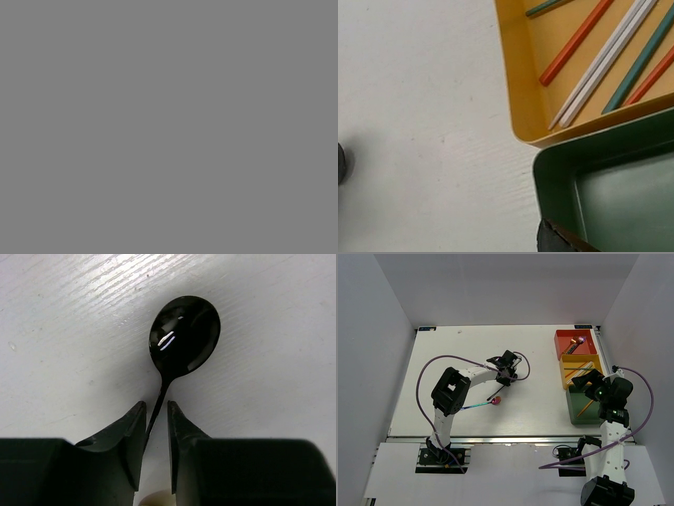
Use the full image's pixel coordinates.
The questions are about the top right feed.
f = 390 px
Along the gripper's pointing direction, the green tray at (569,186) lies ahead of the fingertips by 10 centimetres.
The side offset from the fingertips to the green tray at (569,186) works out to 9 centimetres right.
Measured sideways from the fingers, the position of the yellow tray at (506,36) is 5 centimetres right.
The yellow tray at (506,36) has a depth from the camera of 29 centimetres.
